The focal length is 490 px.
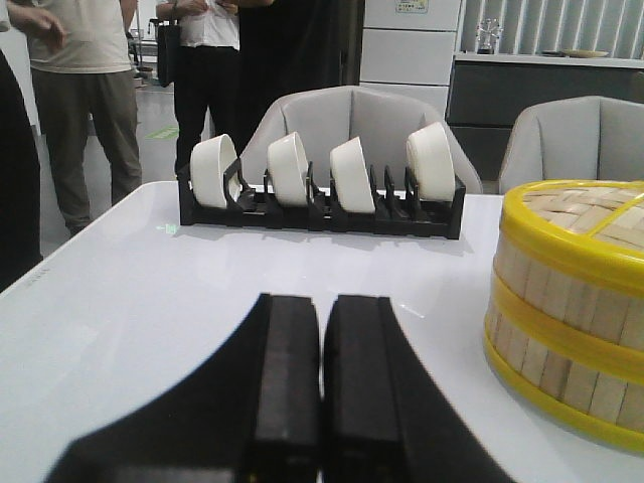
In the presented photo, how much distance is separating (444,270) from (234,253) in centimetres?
26.6

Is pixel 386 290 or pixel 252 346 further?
pixel 386 290

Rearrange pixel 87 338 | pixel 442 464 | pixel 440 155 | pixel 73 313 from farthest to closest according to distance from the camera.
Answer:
pixel 440 155
pixel 73 313
pixel 87 338
pixel 442 464

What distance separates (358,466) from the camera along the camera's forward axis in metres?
0.071

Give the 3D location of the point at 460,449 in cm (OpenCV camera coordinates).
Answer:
(1.9, 3.2, 6.9)

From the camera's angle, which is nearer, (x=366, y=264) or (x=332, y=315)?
(x=332, y=315)

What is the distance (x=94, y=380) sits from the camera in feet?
1.301

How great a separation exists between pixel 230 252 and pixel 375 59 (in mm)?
2552

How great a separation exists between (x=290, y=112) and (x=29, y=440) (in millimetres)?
790

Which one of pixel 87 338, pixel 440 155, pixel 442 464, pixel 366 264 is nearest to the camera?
pixel 442 464

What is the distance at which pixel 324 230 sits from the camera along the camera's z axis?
0.715 m

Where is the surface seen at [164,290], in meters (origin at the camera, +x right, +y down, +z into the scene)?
(-0.172, 0.077, 0.537)

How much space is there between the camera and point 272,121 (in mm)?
1003

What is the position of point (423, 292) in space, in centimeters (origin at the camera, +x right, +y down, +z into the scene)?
(11.3, 8.3, 55.6)

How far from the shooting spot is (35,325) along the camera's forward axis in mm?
465

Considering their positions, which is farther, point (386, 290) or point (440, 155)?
point (440, 155)

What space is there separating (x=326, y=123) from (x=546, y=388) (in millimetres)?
750

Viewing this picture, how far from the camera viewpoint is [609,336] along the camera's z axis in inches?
13.16

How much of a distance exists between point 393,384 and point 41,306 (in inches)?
20.06

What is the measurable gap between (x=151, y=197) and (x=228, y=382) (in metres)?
0.792

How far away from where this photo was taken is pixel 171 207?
78.0 cm

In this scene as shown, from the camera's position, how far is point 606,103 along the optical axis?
1060 millimetres

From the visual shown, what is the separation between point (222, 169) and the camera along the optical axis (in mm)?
711
